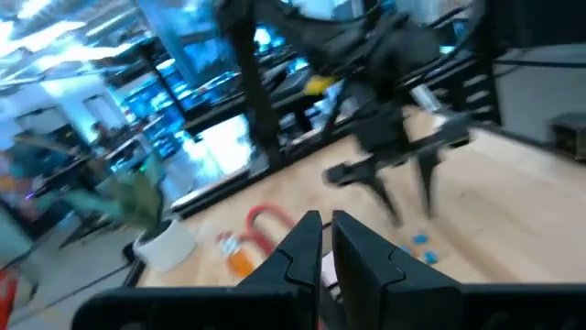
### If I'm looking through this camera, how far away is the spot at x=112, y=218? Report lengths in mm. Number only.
552

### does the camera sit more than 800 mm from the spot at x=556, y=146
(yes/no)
no

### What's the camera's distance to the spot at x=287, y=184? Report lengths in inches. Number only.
27.0

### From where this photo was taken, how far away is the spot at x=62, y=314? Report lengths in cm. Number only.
283.3

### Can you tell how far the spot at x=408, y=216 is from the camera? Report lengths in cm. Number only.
41.4

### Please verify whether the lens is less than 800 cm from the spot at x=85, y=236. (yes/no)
yes

